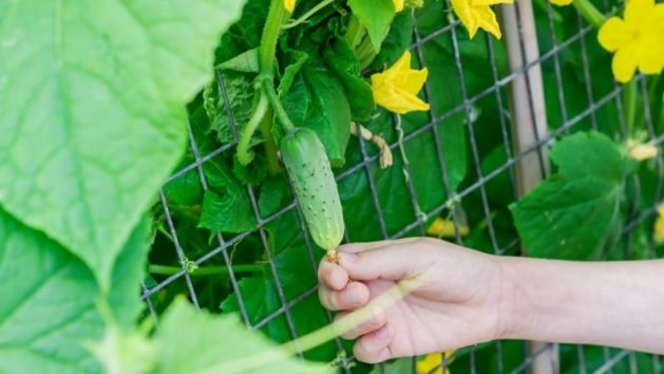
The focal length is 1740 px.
[request] What distance separates the plant stem at (203, 269) from the camera in feet?
[reply] 4 ft
[request] Wider than 0.2 ft? I mean the cucumber at (314, 187).
[reply] no
[request] Which is more close to camera, the green leaf at (574, 201) or the cucumber at (314, 187)?
[reply] the cucumber
